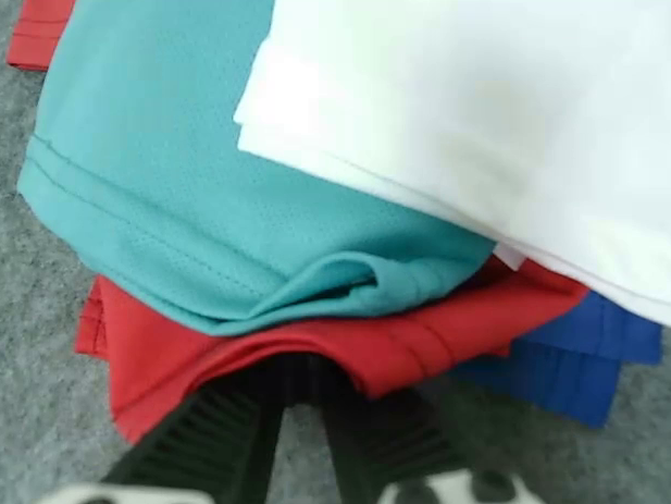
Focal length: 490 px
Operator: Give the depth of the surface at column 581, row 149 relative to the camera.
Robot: Looks like 4.6 inches.
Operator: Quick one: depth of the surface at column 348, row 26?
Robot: Roughly 4.5 inches from the viewpoint.
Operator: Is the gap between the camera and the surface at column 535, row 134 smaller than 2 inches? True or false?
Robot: False
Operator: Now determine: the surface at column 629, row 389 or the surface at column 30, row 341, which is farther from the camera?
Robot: The surface at column 30, row 341.
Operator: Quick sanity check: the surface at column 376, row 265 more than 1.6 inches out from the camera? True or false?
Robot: True
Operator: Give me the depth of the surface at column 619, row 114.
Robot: 4.6 inches from the camera.
